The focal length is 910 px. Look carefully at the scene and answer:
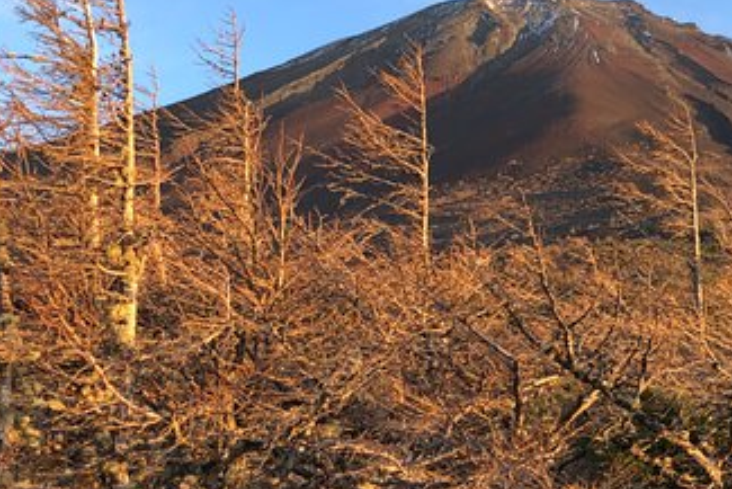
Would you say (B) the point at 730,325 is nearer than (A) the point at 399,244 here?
Yes

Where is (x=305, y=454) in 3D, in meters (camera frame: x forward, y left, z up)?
(8.65, 0.55, -1.96)

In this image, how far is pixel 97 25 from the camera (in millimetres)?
8879

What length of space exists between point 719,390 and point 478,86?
198 feet

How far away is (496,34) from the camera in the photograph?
7772 cm

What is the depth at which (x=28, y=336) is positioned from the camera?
861 cm

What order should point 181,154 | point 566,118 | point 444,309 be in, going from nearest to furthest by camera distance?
point 444,309, point 181,154, point 566,118

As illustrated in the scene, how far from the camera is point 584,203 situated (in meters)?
41.3

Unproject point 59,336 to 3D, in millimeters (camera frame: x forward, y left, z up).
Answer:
(8100, 2611, -789)

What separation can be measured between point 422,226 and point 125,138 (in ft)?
19.6

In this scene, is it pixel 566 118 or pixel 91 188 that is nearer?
pixel 91 188

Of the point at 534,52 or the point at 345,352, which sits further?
the point at 534,52

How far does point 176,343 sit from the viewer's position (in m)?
8.21

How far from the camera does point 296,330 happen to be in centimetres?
915

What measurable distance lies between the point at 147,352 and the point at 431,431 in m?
2.69

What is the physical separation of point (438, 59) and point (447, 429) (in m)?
67.8

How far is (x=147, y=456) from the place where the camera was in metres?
8.38

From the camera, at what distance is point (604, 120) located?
54810 mm

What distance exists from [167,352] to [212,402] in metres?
0.60

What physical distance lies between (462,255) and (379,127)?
4.13 m

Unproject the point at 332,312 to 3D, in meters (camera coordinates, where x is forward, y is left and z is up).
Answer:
(10.34, 0.37, -0.76)

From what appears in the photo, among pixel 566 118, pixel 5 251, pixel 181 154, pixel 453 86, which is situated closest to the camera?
pixel 5 251

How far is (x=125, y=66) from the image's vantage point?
356 inches
